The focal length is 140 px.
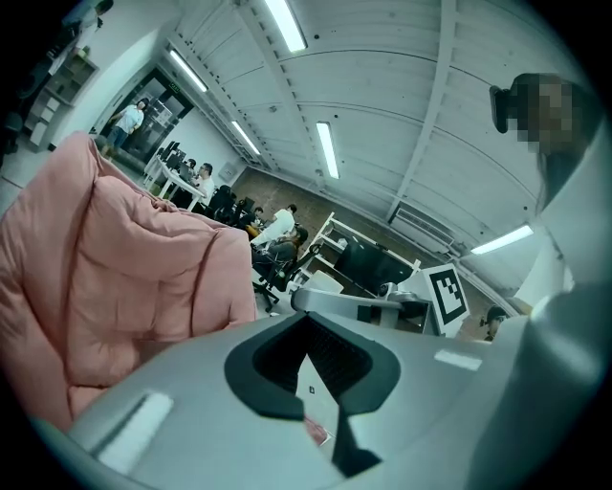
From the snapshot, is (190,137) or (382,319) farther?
(190,137)

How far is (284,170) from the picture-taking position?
4.779 meters

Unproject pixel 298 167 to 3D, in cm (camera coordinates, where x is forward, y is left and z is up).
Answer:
(412.6, 20.1, 232.5)

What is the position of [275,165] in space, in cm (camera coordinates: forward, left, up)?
(475.9, 105.6, 278.8)

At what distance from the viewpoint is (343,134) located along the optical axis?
212.8cm

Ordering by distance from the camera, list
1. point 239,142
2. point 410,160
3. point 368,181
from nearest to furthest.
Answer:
point 410,160, point 368,181, point 239,142

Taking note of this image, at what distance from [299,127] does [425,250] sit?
12.722 feet

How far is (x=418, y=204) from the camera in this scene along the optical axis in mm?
2364

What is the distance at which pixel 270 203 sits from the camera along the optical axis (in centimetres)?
462.8

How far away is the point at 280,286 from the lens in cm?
183.6

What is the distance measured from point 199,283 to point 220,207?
10.284ft

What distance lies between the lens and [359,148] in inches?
87.85

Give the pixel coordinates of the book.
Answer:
[316, 397]

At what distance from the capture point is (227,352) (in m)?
0.054

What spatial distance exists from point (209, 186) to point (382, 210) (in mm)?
3867

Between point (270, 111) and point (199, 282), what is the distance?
363.6 centimetres

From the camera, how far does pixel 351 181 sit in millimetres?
3265

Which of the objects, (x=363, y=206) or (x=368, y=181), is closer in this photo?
(x=368, y=181)
